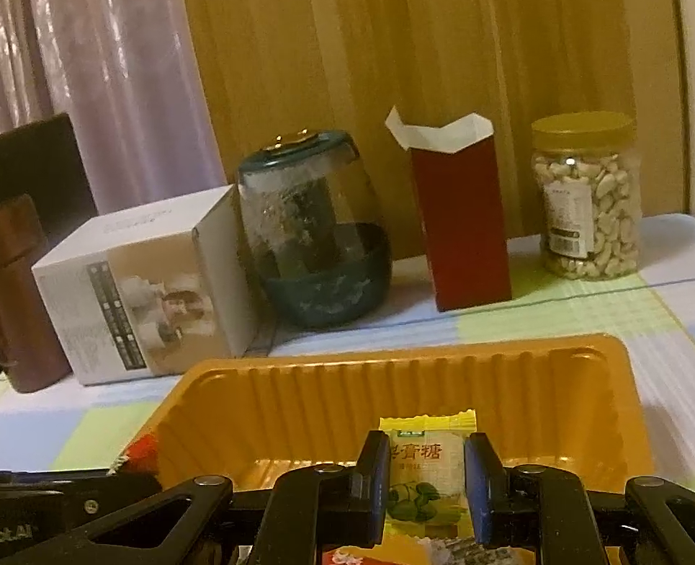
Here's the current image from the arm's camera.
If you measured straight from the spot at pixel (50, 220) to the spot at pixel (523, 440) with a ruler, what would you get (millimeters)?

853 millimeters

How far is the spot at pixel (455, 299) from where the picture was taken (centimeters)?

46.4 centimeters

